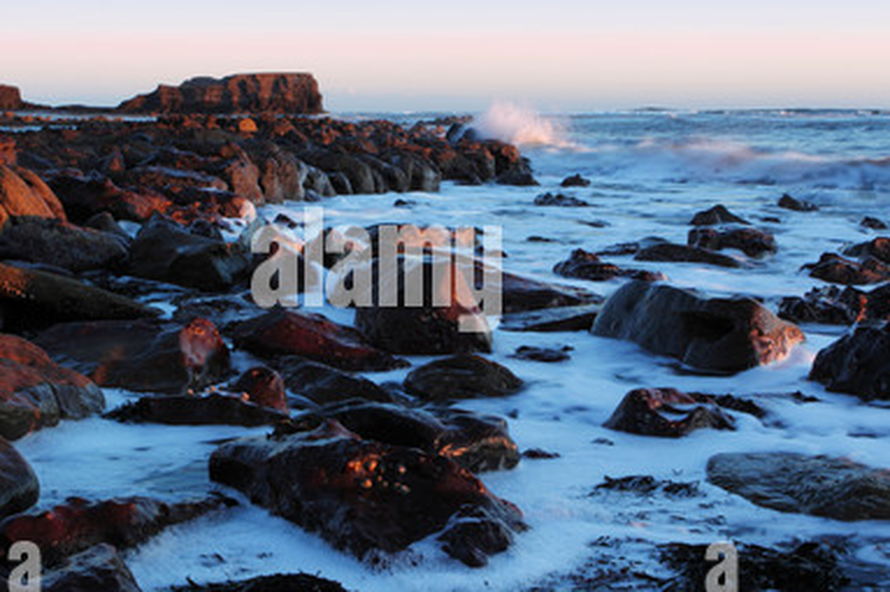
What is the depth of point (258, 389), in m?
3.820
